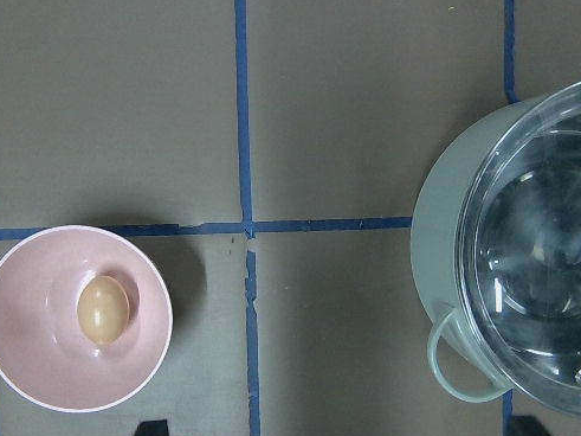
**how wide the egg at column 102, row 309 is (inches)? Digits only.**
1.9

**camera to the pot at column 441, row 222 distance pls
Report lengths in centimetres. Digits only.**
40.9

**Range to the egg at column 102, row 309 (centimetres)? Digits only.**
46.3

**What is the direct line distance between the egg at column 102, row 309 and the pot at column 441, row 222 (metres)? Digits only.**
0.287

